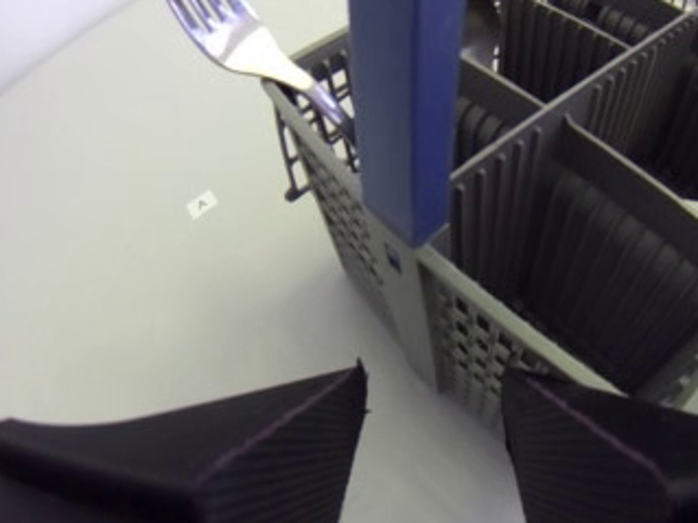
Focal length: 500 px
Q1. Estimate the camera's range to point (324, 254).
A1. 0.253m

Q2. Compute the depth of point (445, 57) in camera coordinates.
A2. 0.070m

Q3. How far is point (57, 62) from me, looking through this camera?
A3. 0.452m

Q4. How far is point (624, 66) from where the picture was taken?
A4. 0.129m

